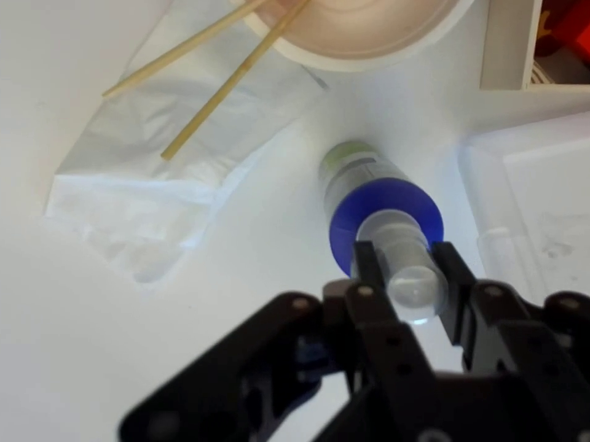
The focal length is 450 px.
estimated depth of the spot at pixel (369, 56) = 26 centimeters.
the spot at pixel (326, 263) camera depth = 35 centimeters.
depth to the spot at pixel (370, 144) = 32 centimeters.
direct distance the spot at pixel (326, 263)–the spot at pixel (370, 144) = 10 centimeters.
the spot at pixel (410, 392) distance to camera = 8 centimeters.
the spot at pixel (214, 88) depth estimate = 31 centimeters.
